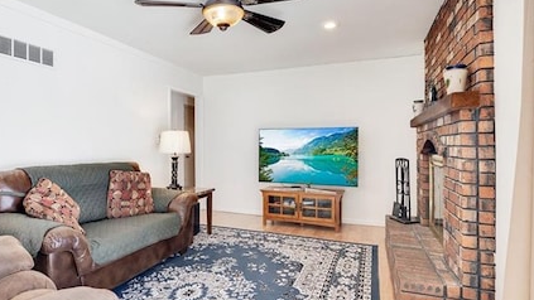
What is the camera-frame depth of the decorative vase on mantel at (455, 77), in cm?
205.7
